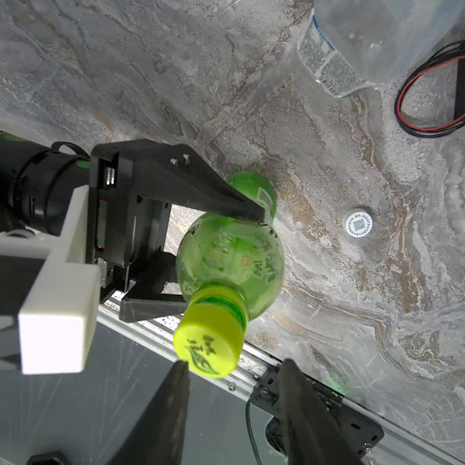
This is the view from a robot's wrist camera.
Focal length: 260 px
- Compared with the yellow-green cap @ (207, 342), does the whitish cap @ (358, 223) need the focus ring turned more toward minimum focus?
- No
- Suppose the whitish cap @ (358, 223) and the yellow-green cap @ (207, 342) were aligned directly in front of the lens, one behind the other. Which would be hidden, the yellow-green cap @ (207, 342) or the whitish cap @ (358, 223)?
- The whitish cap
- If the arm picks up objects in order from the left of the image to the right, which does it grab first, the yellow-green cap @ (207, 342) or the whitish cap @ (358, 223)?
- The yellow-green cap
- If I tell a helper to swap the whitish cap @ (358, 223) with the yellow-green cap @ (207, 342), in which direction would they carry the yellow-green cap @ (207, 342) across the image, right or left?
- Right
